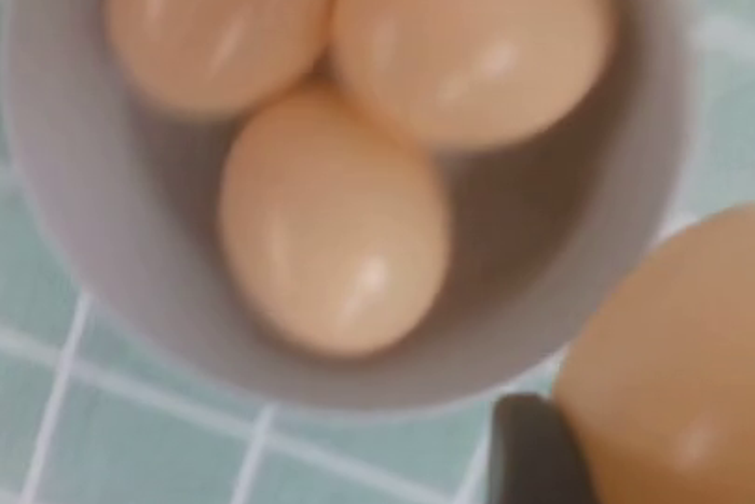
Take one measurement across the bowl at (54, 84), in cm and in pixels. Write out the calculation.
True size ≈ 12.6 cm
Opposite edges: (2, 107), (688, 107)
Size in pixels = 688 - 2 = 686 px
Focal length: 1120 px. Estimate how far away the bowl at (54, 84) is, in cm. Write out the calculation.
Distance from the camera = focal length · true size / size in pixels = 1120 · 12.6 / 686 = 20.6 cm
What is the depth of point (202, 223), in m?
0.240
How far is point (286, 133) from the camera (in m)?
0.214
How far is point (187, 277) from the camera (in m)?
0.230
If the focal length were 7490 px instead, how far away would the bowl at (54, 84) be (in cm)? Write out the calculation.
Distance from the camera = focal length · true size / size in pixels = 7490 · 12.6 / 686 = 137.6 cm
